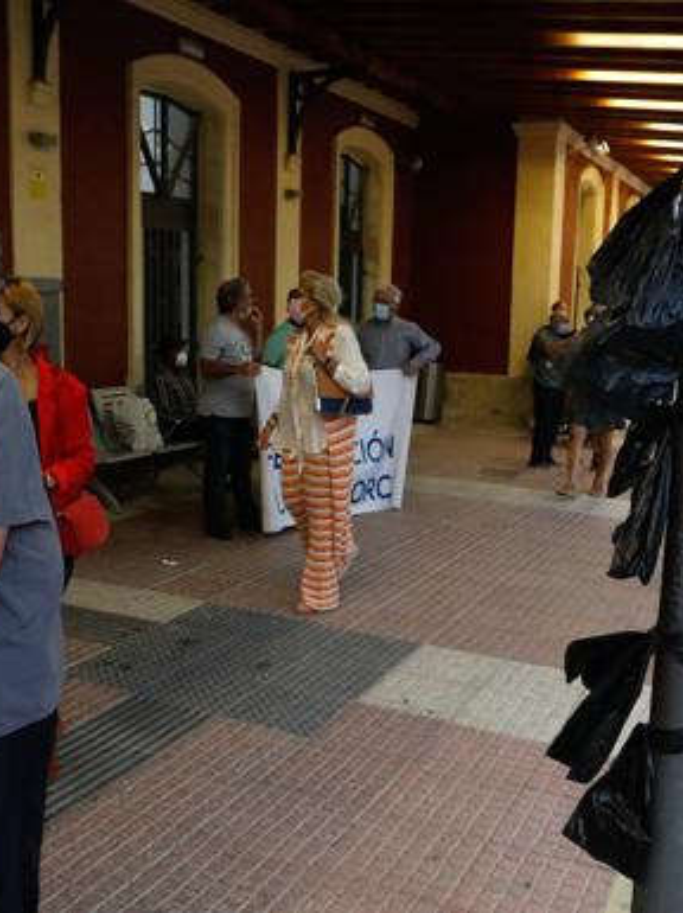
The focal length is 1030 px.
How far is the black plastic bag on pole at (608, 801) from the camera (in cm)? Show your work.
Opposite edges: (647, 725), (576, 846)
Physical span ~ 26.3 cm
Apparent span = sqrt((647 - 576)**2 + (846 - 725)**2) = 140 px
Depth = focal length * physical span / apparent span = 1030 * 26.3 / 140 = 193.5 cm
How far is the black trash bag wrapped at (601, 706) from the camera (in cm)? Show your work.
Opposite edges: (610, 632), (582, 784)
Physical span ~ 30.8 cm
Apparent span = sqrt((610 - 582)**2 + (784 - 632)**2) = 155 px
Depth = focal length * physical span / apparent span = 1030 * 30.8 / 155 = 204.7 cm
